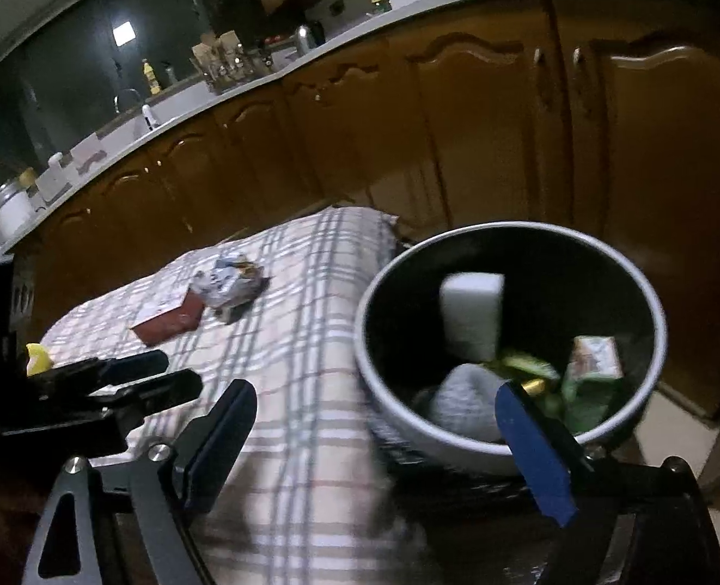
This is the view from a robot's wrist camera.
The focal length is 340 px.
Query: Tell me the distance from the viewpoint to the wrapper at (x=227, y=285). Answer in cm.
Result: about 28.7cm
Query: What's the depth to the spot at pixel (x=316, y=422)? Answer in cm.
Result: about 18.1cm
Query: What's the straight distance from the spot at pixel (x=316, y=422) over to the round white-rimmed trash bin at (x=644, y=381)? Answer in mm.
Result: about 186mm
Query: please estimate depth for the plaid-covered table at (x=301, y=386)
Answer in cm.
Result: about 20.6cm
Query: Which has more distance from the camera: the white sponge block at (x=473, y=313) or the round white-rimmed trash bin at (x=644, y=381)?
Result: the white sponge block
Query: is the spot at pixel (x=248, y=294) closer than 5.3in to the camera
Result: no
